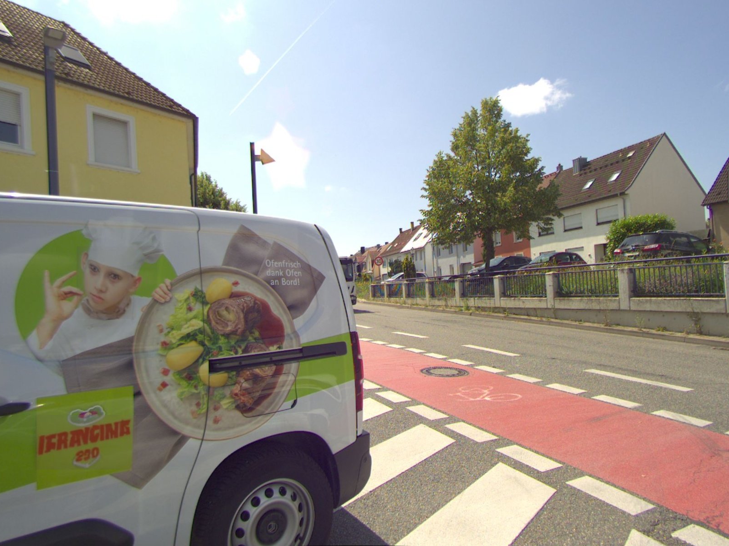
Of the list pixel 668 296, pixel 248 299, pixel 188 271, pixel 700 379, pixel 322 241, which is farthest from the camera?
pixel 668 296

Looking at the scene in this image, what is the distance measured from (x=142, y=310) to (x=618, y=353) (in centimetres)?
906

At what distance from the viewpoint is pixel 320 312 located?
230cm

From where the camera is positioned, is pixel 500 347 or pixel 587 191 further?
pixel 587 191

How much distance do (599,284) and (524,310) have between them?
2912 millimetres

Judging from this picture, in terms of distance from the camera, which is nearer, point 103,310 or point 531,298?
point 103,310

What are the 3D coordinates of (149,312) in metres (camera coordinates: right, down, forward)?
(-0.97, 0.17, 2.00)

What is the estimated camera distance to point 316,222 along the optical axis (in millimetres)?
2412

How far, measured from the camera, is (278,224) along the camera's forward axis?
89.8 inches

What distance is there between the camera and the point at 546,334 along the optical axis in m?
11.5

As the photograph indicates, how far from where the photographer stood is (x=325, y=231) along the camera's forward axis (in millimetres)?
2424

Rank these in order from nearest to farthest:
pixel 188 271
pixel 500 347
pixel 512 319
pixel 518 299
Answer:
pixel 188 271, pixel 500 347, pixel 512 319, pixel 518 299

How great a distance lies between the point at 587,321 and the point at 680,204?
33273 millimetres

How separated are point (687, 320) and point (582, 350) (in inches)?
171

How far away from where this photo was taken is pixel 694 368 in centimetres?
741

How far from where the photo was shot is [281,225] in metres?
2.29

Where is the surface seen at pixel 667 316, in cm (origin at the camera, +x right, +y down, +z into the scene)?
(786, 110, 1180)

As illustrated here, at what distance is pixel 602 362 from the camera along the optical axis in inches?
305

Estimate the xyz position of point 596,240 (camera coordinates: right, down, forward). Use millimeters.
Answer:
(20255, -2712, 39610)

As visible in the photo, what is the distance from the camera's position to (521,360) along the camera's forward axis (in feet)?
26.0

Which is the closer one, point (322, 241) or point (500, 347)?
point (322, 241)

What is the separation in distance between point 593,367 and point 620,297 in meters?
6.63

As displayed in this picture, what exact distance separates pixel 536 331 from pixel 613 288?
10.7ft
